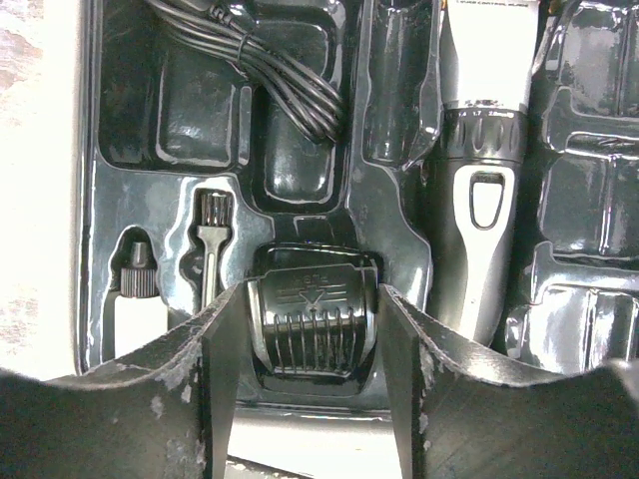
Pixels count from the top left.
Consider two statements: the black comb guard at pixel (315, 310) is to the right of the silver-and-black clipper at pixel (484, 150), and the black comb guard at pixel (315, 310) is to the left of the silver-and-black clipper at pixel (484, 150). Which statement holds, the second claim or the first claim? -> The second claim.
Told to pick the object farther left in the photo, which should the robot choose: the tiny brush at pixel (212, 240) or the black comb guard at pixel (315, 310)? -> The tiny brush.
If the tiny brush at pixel (212, 240) were slid straight up to the top edge of the photo, would it still be in the left half? -> Yes.
If the silver-and-black clipper at pixel (484, 150) is the target, is a rightward correction in the camera view the wrong move? -> No.
